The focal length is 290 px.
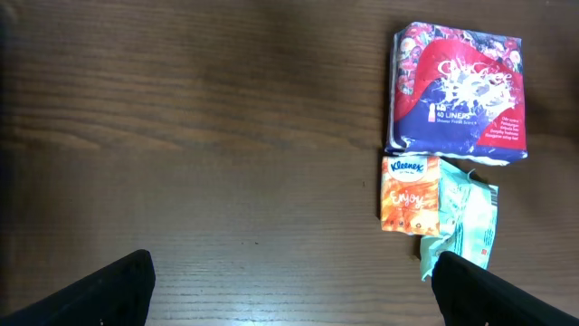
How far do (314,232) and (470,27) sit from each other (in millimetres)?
300

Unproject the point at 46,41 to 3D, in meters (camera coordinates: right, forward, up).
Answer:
(-0.229, 0.271, 0.114)

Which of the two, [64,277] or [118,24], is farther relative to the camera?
[118,24]

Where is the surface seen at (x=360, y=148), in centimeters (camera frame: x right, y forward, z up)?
(7.2, 30.9, 1.6)

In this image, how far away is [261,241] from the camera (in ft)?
0.941

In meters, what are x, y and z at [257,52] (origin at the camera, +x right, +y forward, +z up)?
(-0.035, 0.301, 0.114)

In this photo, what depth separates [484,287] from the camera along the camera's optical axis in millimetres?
70

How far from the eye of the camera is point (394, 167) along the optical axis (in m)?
0.286

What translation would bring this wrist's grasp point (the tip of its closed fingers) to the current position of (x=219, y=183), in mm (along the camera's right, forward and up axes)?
(-69, 190, 15)

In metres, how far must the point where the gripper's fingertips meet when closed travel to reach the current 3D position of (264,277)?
0.206

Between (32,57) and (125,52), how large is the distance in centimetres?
8.0

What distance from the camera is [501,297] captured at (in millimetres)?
65

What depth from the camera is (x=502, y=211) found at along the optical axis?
33.0cm

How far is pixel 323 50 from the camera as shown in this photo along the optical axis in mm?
312

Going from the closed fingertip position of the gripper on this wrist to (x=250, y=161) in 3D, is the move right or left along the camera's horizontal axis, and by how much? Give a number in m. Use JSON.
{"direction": "left", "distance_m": 0.040}

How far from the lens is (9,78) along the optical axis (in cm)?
26.4

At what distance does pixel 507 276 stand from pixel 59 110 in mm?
491

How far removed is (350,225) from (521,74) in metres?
0.222

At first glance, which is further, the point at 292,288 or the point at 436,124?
the point at 292,288

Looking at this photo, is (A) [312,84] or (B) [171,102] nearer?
(B) [171,102]

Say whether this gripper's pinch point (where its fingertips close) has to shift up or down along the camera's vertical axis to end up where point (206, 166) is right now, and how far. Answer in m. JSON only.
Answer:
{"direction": "up", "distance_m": 0.031}

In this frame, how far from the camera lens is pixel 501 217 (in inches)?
12.97

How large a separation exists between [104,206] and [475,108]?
0.350 meters

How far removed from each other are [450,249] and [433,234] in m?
0.028

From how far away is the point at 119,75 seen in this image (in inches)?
10.95
